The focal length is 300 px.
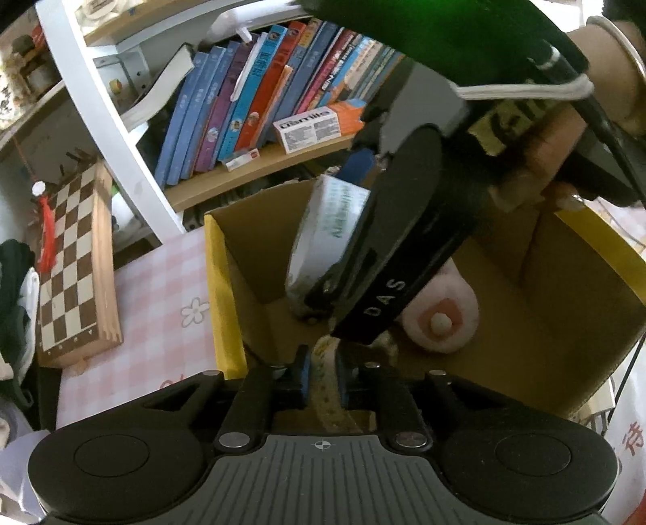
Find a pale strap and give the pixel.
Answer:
[329, 387]

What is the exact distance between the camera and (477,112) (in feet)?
0.21

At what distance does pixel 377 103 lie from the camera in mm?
157

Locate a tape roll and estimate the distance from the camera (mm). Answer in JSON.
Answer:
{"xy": [323, 238], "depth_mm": 163}

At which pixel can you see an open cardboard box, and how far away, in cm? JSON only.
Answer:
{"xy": [220, 282], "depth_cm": 16.7}

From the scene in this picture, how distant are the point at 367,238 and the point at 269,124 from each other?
398 millimetres

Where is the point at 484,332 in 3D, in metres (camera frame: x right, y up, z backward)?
(0.130, -0.044, -0.219)

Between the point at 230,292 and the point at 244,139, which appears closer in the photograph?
the point at 230,292

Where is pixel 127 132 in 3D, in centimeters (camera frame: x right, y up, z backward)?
(-26.3, 19.5, -30.5)

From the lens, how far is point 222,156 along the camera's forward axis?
43.0cm

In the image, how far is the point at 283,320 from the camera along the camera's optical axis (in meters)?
0.27

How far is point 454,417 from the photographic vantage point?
2.54 inches

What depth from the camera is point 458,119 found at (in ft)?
0.23

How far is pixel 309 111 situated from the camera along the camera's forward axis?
417 millimetres

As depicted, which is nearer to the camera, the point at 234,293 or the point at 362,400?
the point at 362,400

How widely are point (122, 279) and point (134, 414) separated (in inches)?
15.85

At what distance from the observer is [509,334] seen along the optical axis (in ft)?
0.69

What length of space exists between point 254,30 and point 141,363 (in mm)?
458

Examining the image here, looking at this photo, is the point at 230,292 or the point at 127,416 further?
the point at 230,292

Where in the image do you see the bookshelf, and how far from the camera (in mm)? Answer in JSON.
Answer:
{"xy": [258, 170], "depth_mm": 406}

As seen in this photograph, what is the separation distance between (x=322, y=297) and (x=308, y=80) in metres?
0.39
